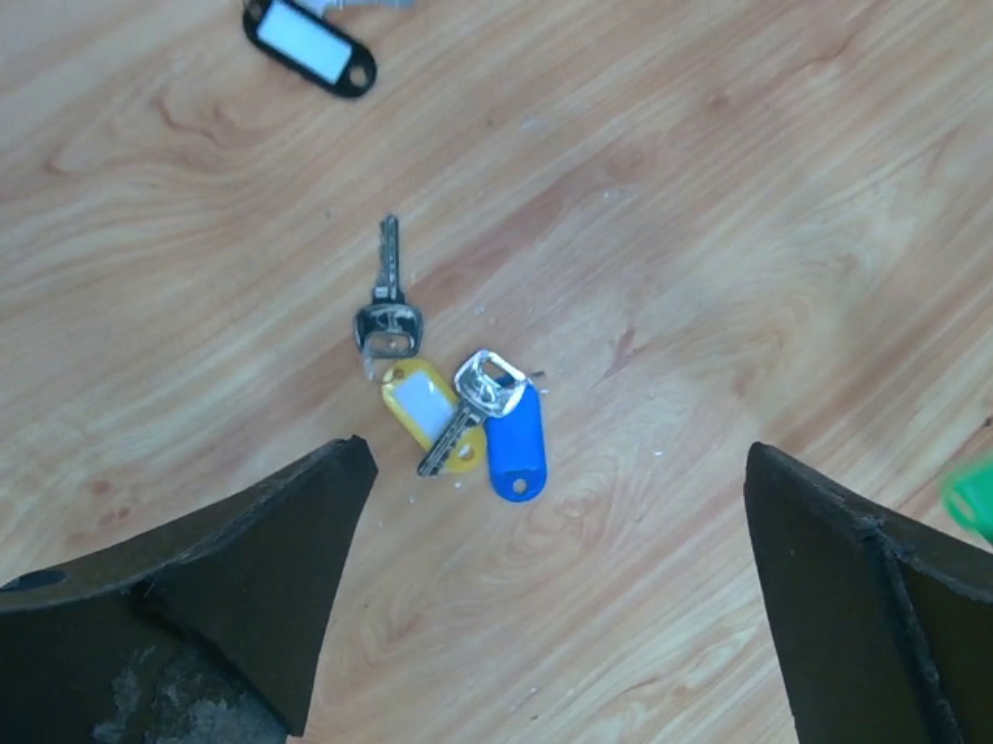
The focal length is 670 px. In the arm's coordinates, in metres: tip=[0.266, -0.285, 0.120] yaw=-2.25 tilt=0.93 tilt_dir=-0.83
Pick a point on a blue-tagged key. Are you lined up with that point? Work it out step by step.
Blue-tagged key: pixel (514, 442)
Going straight down, the gripper lands at: (492, 429)
Gap right in the picture ≈ 0.007 m
Gap up in the picture ≈ -0.004 m
Picture right, in the arm's axes = (cos(yaw), sin(yaw)) = (cos(-2.25), sin(-2.25)) = (-0.628, -0.778)
Picture up, in the arm's axes = (-sin(yaw), cos(yaw)) = (0.778, -0.628)
Move = gap right * picture right + gap up * picture up = 0.007 * (-0.628, -0.778) + (-0.004) * (0.778, -0.628) = (-0.008, -0.003) m
Target = tip + move = (0.266, -0.285) + (-0.008, -0.003) = (0.258, -0.288) m
Distance to move = sqrt((-0.008)^2 + (-0.003)^2) = 0.009 m
Lined up (within 0.02 m)? 0.009 < 0.02, so yes
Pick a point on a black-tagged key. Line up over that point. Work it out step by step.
Black-tagged key: pixel (309, 41)
Going straight down, the gripper lands at: (492, 429)
Gap right in the picture ≈ -0.068 m
Gap up in the picture ≈ 0.139 m
Picture right, in the arm's axes = (cos(yaw), sin(yaw)) = (cos(-2.25), sin(-2.25)) = (-0.628, -0.778)
Picture up, in the arm's axes = (-sin(yaw), cos(yaw)) = (0.778, -0.628)
Move = gap right * picture right + gap up * picture up = -0.068 * (-0.628, -0.778) + 0.139 * (0.778, -0.628) = (0.151, -0.034) m
Target = tip + move = (0.266, -0.285) + (0.151, -0.034) = (0.417, -0.319) m
Distance to move = sqrt(0.151^2 + (-0.034)^2) = 0.155 m
Lined up already (within 0.02 m)? 0.155 >= 0.02, so no
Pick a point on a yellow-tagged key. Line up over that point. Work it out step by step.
Yellow-tagged key: pixel (419, 400)
Going straight down, the gripper lands at: (492, 429)
Gap right in the picture ≈ -0.027 m
Gap up in the picture ≈ 0.011 m
Picture right, in the arm's axes = (cos(yaw), sin(yaw)) = (cos(-2.25), sin(-2.25)) = (-0.628, -0.778)
Picture up, in the arm's axes = (-sin(yaw), cos(yaw)) = (0.778, -0.628)
Move = gap right * picture right + gap up * picture up = -0.027 * (-0.628, -0.778) + 0.011 * (0.778, -0.628) = (0.026, 0.014) m
Target = tip + move = (0.266, -0.285) + (0.026, 0.014) = (0.292, -0.271) m
Distance to move = sqrt(0.026^2 + 0.014^2) = 0.030 m
Lined up already (within 0.02 m)? 0.030 >= 0.02, so no
